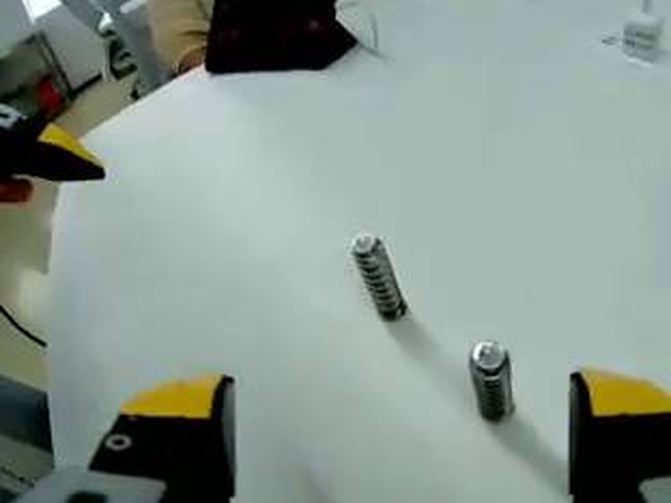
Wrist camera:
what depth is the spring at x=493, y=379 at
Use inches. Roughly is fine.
6 inches

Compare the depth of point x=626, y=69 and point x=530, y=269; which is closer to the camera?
Point x=530, y=269

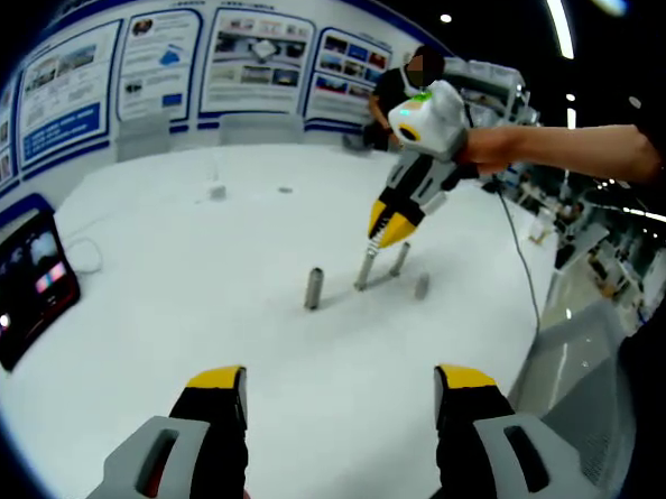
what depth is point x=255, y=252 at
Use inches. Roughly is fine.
14 inches

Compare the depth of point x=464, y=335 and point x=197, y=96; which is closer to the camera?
Point x=464, y=335

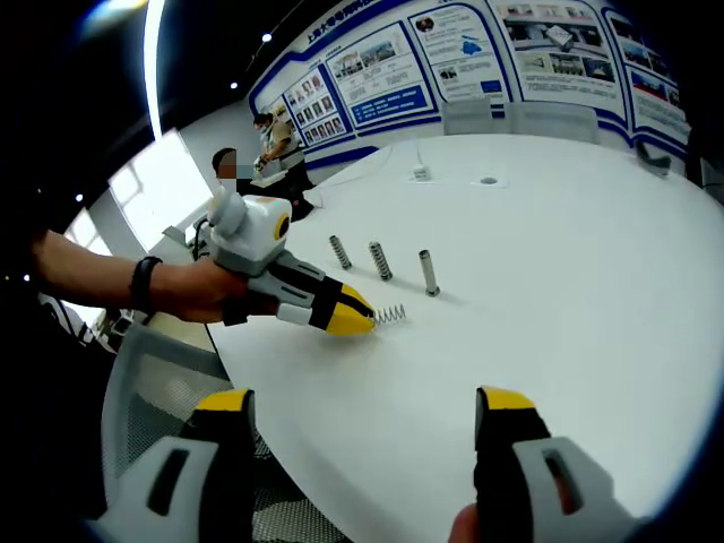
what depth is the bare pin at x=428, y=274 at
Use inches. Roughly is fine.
10 inches

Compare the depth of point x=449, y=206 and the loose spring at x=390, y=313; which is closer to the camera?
The loose spring at x=390, y=313

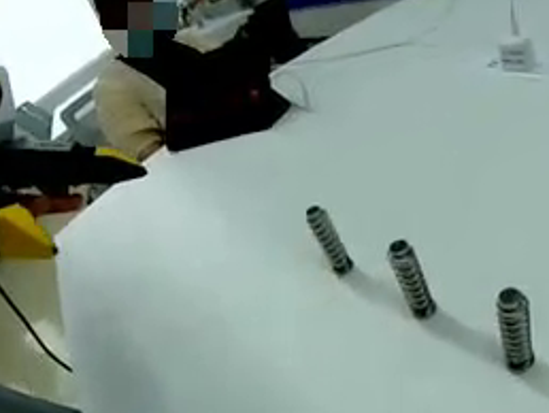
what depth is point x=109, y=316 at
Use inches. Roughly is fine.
17 inches

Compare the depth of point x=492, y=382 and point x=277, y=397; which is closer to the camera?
Point x=492, y=382

